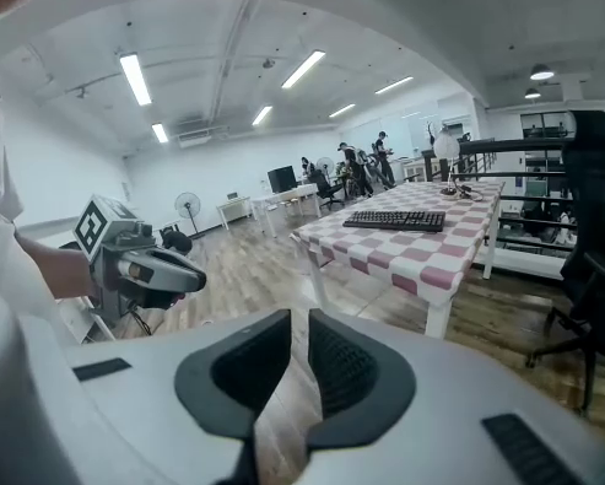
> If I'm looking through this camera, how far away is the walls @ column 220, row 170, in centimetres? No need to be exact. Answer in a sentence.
The camera is separated from the walls @ column 220, row 170 by 556 centimetres.
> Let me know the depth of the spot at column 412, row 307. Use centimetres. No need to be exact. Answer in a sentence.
The distance between the lens and the spot at column 412, row 307 is 124 centimetres.
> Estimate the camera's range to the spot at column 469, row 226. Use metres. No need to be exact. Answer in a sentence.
In camera coordinates, the spot at column 469, row 226 has a depth of 0.55 metres.
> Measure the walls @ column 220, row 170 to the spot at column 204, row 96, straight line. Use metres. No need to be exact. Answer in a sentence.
The spot at column 204, row 96 lies at a distance from the walls @ column 220, row 170 of about 2.52 metres.
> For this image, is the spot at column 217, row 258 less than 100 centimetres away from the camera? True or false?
False
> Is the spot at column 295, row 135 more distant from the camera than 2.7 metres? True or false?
True
